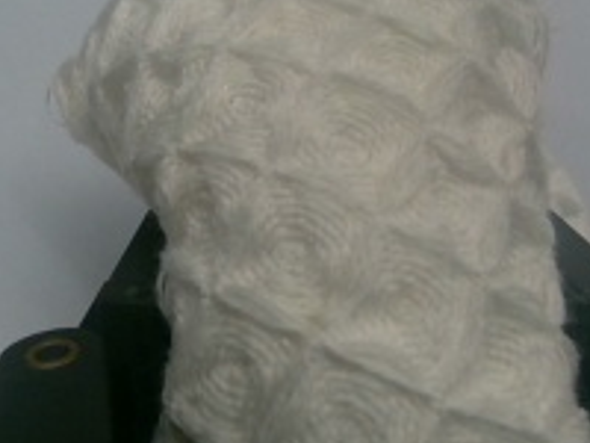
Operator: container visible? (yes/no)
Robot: No
Operator: Depth of the crumpled white waffle-weave cloth at (x=358, y=217) from the viewer?
Robot: About 6.4 cm
Operator: distance from camera to the spot at pixel (x=36, y=214)?
Robot: About 14.0 cm
Operator: What depth would a depth sensor at the camera report for the spot at pixel (x=311, y=140)?
Robot: About 6.6 cm
